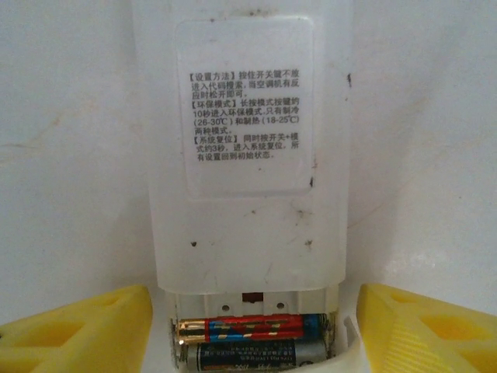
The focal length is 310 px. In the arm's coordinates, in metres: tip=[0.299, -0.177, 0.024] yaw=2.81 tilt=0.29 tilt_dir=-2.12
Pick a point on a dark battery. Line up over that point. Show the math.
Dark battery: at (256, 356)
Going straight down, the gripper lands at: (254, 299)
Error right in the image: about 0.000 m
Error up in the image: about -0.012 m
Image right, in the arm's axes = (cos(yaw), sin(yaw)) = (cos(2.81), sin(2.81)) = (-0.946, 0.326)
Image up, in the arm's axes = (-sin(yaw), cos(yaw)) = (-0.326, -0.946)
Move = error right * image right + error up * image up = 0.000 * (-0.946, 0.326) + (-0.012) * (-0.326, -0.946) = (0.004, 0.011) m
New position = tip + move = (0.299, -0.177) + (0.004, 0.011) = (0.303, -0.166) m
Distance to move = sqrt(0.004^2 + 0.011^2) = 0.012 m
Lined up before the move (within 0.02 m)? 0.012 < 0.02, so yes
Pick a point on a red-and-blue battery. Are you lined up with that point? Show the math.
Red-and-blue battery: at (248, 328)
Going straight down, the gripper lands at: (254, 299)
Error right in the image: about -0.002 m
Error up in the image: about -0.005 m
Image right, in the arm's axes = (cos(yaw), sin(yaw)) = (cos(2.81), sin(2.81)) = (-0.946, 0.326)
Image up, in the arm's axes = (-sin(yaw), cos(yaw)) = (-0.326, -0.946)
Move = error right * image right + error up * image up = -0.002 * (-0.946, 0.326) + (-0.005) * (-0.326, -0.946) = (0.004, 0.004) m
New position = tip + move = (0.299, -0.177) + (0.004, 0.004) = (0.303, -0.173) m
Distance to move = sqrt(0.004^2 + 0.004^2) = 0.006 m
Lined up (within 0.02 m)? 0.006 < 0.02, so yes
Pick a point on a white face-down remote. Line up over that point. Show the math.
White face-down remote: at (248, 155)
Going straight down, the gripper lands at: (254, 299)
Error right in the image: about -0.001 m
Error up in the image: about 0.044 m
Image right, in the arm's axes = (cos(yaw), sin(yaw)) = (cos(2.81), sin(2.81)) = (-0.946, 0.326)
Image up, in the arm's axes = (-sin(yaw), cos(yaw)) = (-0.326, -0.946)
Move = error right * image right + error up * image up = -0.001 * (-0.946, 0.326) + 0.044 * (-0.326, -0.946) = (-0.013, -0.042) m
New position = tip + move = (0.299, -0.177) + (-0.013, -0.042) = (0.286, -0.219) m
Distance to move = sqrt((-0.013)^2 + (-0.042)^2) = 0.044 m
Lined up before the move (within 0.02 m)? 0.044 >= 0.02, so no
